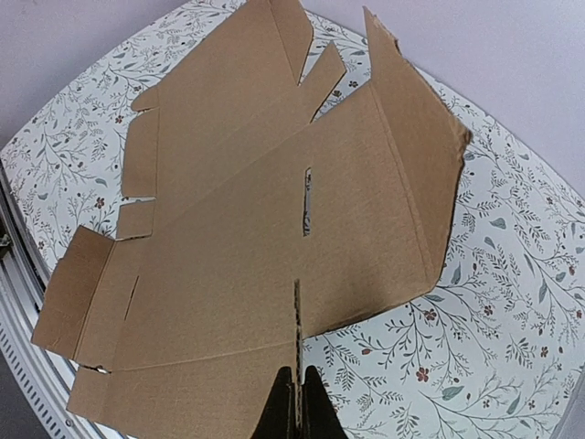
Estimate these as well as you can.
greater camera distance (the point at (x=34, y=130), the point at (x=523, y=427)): point at (x=34, y=130)
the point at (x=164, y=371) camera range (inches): 7.5
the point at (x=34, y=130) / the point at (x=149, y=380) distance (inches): 23.6
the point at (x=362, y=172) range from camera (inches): 6.4
